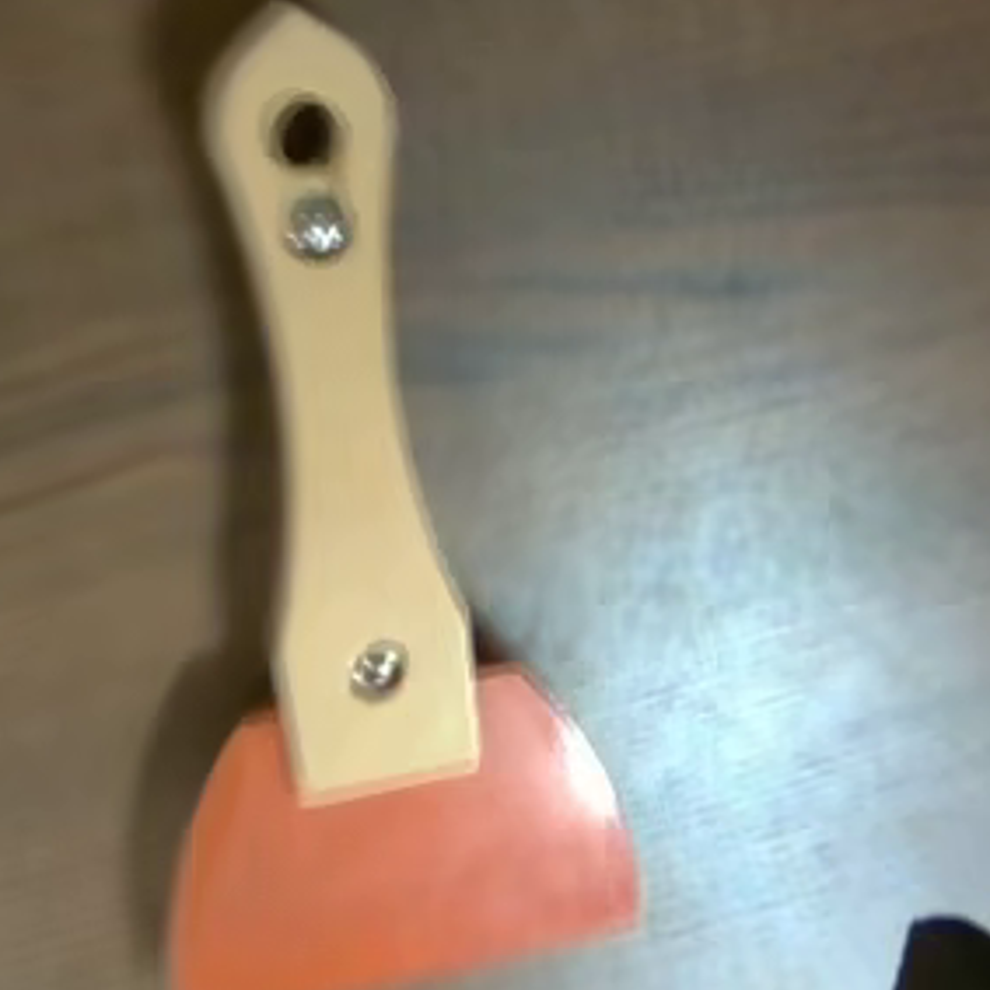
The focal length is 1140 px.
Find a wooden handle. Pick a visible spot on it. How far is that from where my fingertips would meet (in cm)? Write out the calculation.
Where the fingertips would meet: pixel (368, 975), depth ≈ 9.5 cm
Wooden handle: pixel (386, 736), depth ≈ 20.5 cm
Ahead = object depth − fingertip depth = 20.5 − 9.5 = 11.0 cm
Right of the fingertips ≈ 0.3 cm
Down from the fingertips ≈ -0.3 cm
Total distance = √(ahead² + right² + down²) = √(11.0² + 0.3² + (-0.3)²) = 11.0 cm
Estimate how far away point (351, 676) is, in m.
0.201
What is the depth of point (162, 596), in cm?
20.3
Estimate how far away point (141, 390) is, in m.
0.187
